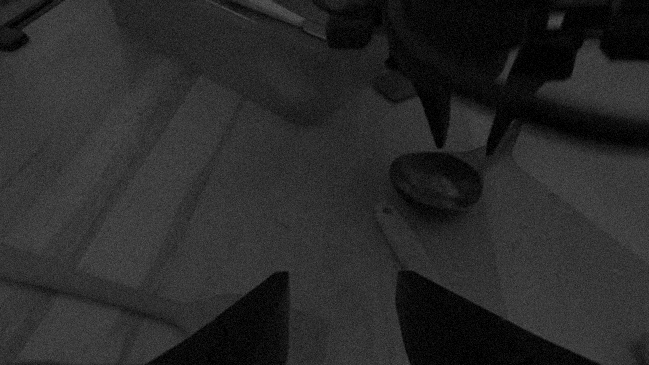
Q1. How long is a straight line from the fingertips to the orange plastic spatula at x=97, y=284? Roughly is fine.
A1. 15cm

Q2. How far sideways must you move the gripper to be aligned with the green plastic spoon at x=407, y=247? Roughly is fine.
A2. right 5cm

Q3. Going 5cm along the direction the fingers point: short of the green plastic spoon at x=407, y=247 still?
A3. yes

